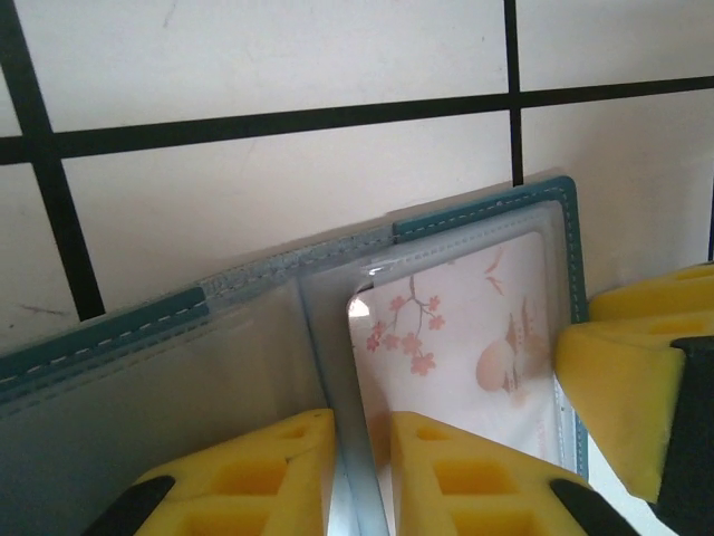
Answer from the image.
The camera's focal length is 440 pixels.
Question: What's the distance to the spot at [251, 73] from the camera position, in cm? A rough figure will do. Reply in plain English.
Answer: The distance between the camera and the spot at [251, 73] comes out to 8 cm.

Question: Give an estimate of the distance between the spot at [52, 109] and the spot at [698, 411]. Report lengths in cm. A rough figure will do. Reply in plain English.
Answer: A straight line from the spot at [52, 109] to the spot at [698, 411] would be 12 cm long.

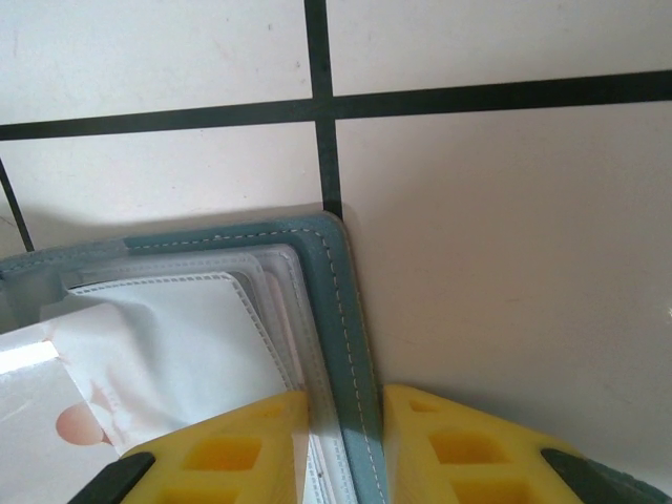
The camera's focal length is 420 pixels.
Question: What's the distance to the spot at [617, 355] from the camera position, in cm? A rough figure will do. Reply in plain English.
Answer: The distance between the camera and the spot at [617, 355] comes out to 7 cm.

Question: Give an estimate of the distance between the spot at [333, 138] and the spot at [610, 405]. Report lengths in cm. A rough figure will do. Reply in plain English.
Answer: A straight line from the spot at [333, 138] to the spot at [610, 405] would be 7 cm long.

